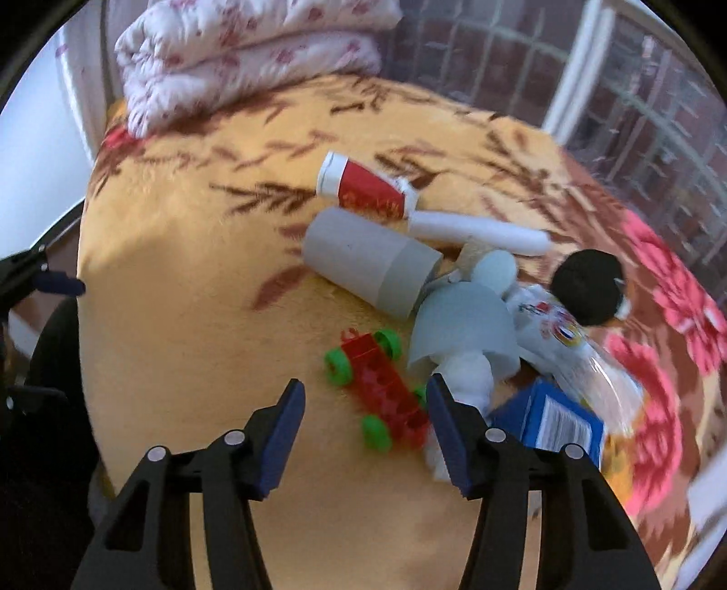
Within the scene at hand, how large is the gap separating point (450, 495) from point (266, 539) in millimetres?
97

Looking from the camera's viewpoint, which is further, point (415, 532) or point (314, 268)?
point (314, 268)

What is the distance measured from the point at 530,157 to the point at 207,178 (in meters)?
0.45

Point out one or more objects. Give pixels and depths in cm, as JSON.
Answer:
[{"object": "hard plastic toy car", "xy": [377, 386], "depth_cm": 13.6}, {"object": "grey cardboard tube", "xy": [367, 267], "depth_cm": 15.6}, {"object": "red paper cup", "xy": [363, 185], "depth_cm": 20.5}]

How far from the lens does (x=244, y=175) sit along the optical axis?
0.24m

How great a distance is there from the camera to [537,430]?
10.1cm

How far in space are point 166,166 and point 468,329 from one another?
35.2cm

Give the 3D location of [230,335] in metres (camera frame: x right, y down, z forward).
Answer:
(-0.077, 0.012, 0.145)

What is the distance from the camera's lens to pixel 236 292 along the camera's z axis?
6.38 inches

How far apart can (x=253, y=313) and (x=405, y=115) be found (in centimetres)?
39.0

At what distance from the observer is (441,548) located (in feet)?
0.34

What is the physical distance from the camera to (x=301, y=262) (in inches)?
7.55

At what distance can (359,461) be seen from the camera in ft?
0.41

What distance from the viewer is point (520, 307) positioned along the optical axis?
0.571ft

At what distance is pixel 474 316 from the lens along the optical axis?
0.13 meters

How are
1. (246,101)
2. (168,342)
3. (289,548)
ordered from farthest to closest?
(246,101)
(168,342)
(289,548)

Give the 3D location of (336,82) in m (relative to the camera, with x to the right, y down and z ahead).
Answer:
(-0.059, -0.454, 0.402)

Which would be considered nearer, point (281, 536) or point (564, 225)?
point (281, 536)
